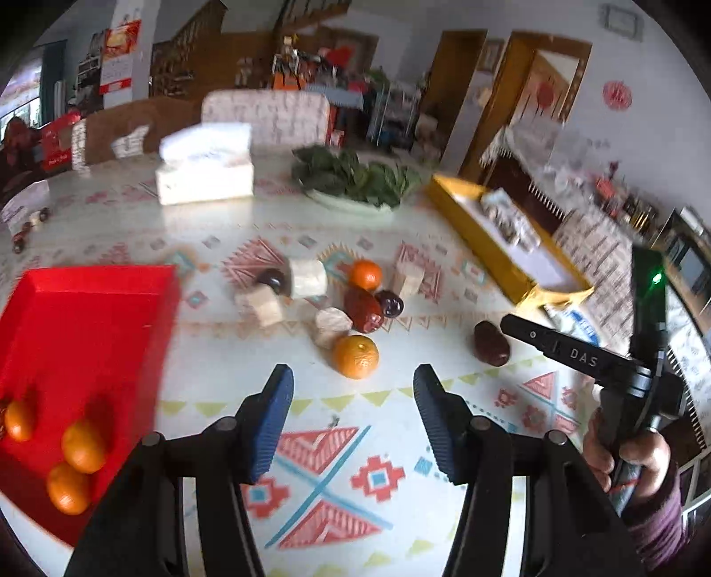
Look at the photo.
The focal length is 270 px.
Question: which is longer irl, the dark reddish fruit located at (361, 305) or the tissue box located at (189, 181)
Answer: the tissue box

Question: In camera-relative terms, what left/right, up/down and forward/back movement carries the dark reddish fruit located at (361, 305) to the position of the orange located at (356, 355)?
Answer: left: 0.004 metres, down: 0.034 metres, back: 0.034 metres

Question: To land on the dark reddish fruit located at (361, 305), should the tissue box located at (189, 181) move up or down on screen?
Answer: down

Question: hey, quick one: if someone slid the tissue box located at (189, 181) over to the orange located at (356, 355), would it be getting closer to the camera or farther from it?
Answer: closer

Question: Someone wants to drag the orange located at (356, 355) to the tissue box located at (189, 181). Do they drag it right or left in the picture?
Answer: left

